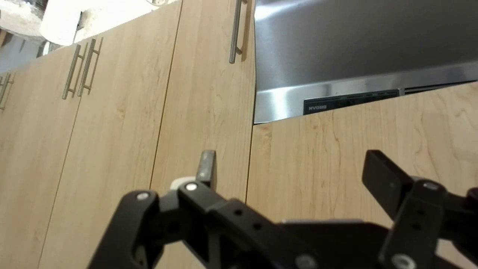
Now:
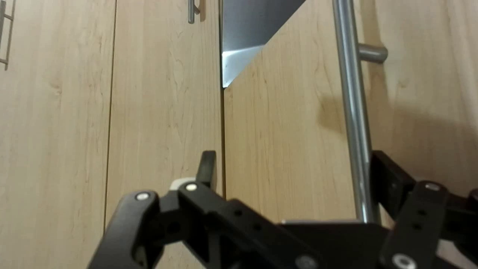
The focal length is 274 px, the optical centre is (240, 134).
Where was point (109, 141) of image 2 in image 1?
[154, 162]
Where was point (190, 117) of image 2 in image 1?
[222, 147]
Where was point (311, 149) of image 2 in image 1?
[331, 191]
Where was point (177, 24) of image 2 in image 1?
[221, 63]
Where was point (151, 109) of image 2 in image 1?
[191, 137]
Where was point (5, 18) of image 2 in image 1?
[93, 53]
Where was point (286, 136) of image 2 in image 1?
[308, 175]
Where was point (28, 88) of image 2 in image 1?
[101, 110]
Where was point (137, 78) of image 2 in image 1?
[184, 108]
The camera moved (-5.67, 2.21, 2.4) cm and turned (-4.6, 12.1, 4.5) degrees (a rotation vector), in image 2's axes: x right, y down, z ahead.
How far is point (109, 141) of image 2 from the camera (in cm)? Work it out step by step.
In image 1: (154, 162)
Lens distortion: small
With the camera's turn undone = (154, 162) rotated by (4.6, -12.1, -4.5) degrees = (88, 151)
Shift in x = 88 − 109 = -21 px
Pixels from centre = 88 − 240 = -152 px
Depth = (focal length × move right − pixels from centre × move ahead) ÷ shift = (274 × (-5.67) − (-152) × 2.4) ÷ (-21) = (-1553.58 − (-364.8)) ÷ (-21) = -1188.78 ÷ (-21) = 56.6 cm
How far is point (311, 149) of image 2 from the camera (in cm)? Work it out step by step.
In image 1: (331, 191)
Lens distortion: small
With the camera's turn undone = (331, 191) rotated by (4.6, -12.1, -4.5) degrees = (272, 162)
Shift in x = 272 − 311 = -39 px
Pixels from centre = 272 − 240 = 32 px
Depth = (focal length × move right − pixels from centre × move ahead) ÷ shift = (274 × (-5.67) − 32 × 2.4) ÷ (-39) = (-1553.58 − 76.8) ÷ (-39) = -1630.38 ÷ (-39) = 41.8 cm
